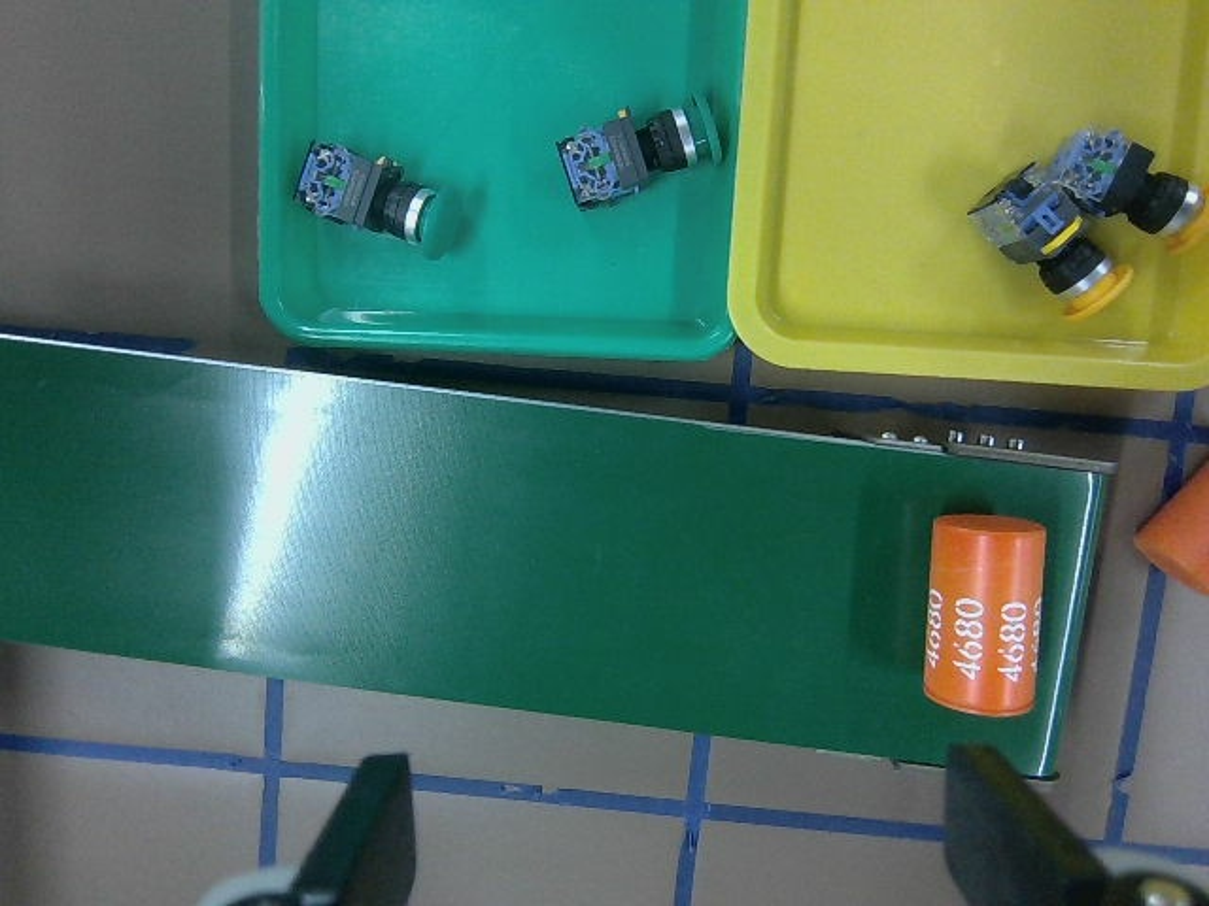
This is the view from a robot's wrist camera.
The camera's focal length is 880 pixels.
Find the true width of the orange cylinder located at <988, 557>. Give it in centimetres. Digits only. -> 4.8
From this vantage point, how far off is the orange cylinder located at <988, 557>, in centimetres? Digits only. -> 38.4
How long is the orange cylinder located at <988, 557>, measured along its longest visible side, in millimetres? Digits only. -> 89
